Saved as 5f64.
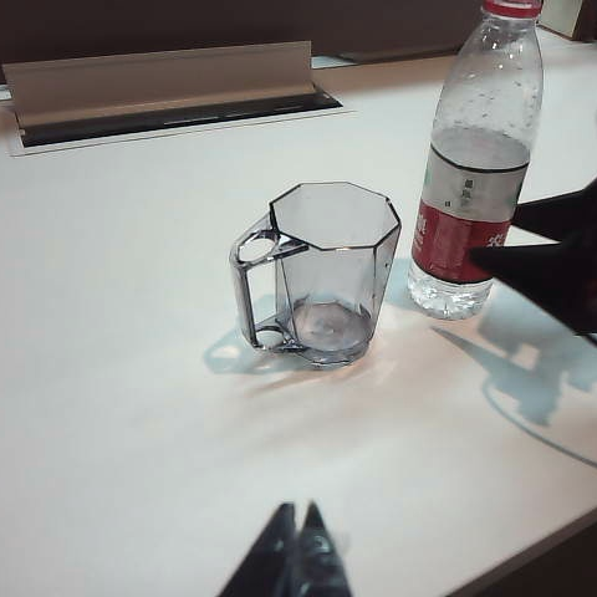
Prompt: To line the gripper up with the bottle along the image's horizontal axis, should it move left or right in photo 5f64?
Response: Right

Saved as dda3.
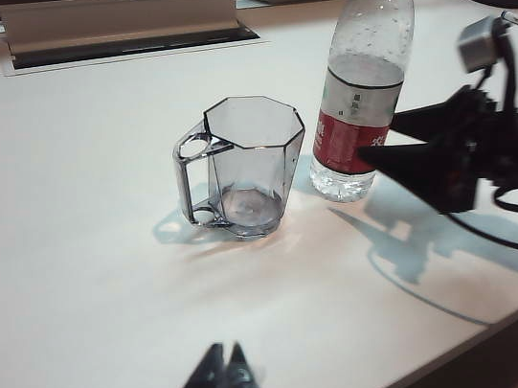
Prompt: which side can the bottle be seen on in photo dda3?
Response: Right

